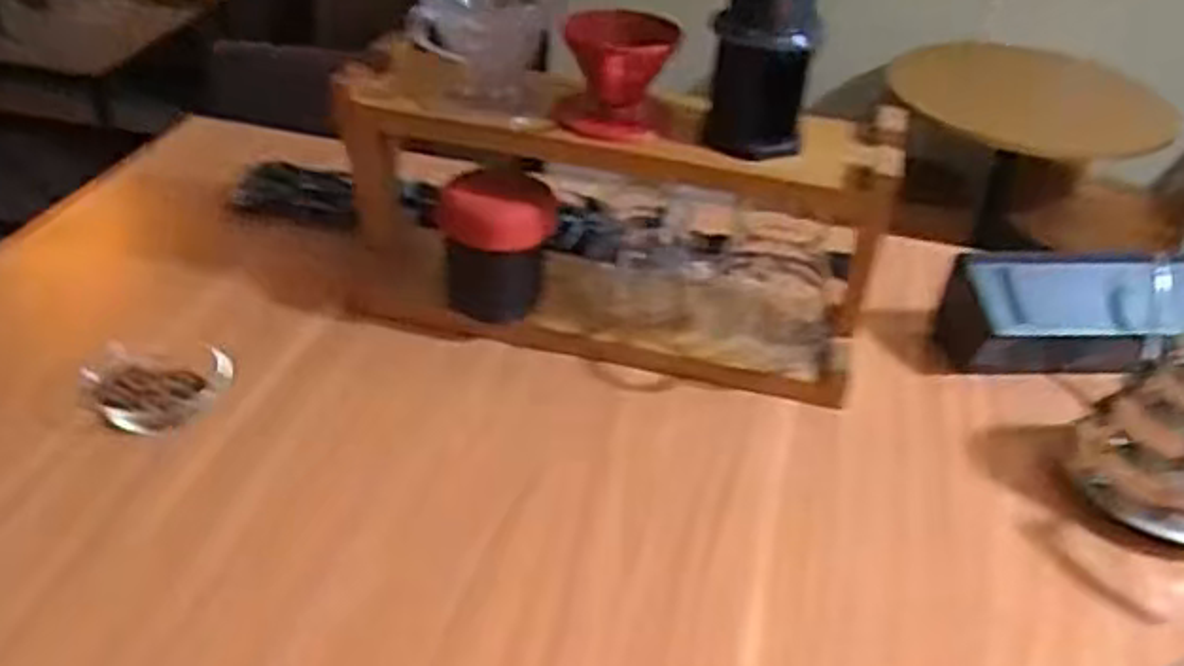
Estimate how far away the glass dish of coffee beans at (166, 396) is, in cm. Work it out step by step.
Edges: (80, 379), (235, 375)
Physical span ≈ 11.8 cm
Apparent span = √((235 - 80)² + (379 - 375)²) = 155 px
Focal length ≈ 1060 px
Depth = focal length · physical span / apparent span = 1060 · 11.8 / 155 = 80.7 cm
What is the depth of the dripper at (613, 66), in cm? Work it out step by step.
Edges: (620, 8), (620, 140)
Physical span ≈ 10.1 cm
Apparent span = 140 - 8 = 132 px
Depth = focal length · physical span / apparent span = 1060 · 10.1 / 132 = 81.1 cm
